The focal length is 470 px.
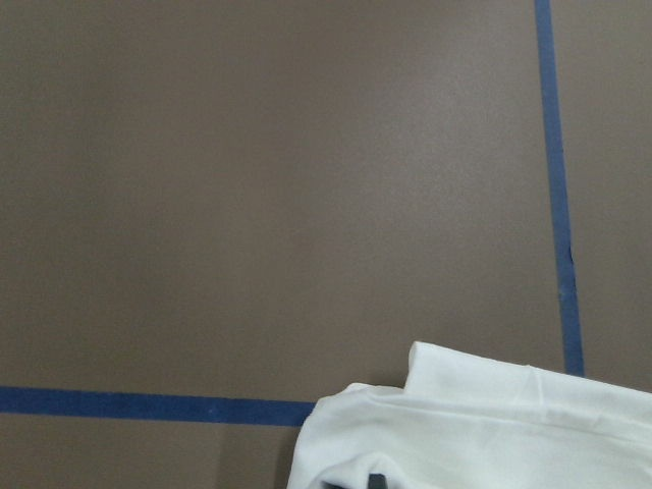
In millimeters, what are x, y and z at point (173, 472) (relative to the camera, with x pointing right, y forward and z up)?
(-59, 183, -87)

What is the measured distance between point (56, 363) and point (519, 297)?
205mm

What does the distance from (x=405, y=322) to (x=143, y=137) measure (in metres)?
0.15

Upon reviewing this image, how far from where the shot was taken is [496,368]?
0.20 meters

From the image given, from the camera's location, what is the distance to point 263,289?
0.683ft

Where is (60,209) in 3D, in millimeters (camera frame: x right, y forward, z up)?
(-115, 205, 16)

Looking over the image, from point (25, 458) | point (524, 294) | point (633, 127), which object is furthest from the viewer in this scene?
point (633, 127)

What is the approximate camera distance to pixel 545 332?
22.4 cm

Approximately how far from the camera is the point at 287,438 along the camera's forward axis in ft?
0.63

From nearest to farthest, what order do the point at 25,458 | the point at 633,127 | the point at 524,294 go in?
the point at 25,458
the point at 524,294
the point at 633,127

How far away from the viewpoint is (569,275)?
0.769ft

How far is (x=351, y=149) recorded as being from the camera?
233 millimetres

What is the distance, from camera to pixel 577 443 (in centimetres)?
20.4

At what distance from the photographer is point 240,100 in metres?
0.23

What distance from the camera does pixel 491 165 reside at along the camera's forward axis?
0.24m

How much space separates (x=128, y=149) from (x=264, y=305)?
9.5cm

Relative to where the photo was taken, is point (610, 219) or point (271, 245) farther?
point (610, 219)

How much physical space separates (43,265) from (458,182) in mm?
193

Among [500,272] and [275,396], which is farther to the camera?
[500,272]

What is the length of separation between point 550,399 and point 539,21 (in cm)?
20.9

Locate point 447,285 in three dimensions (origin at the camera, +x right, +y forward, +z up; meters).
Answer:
(0.057, 0.223, -0.018)

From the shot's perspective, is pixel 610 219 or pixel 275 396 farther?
pixel 610 219

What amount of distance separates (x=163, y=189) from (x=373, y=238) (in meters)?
0.10
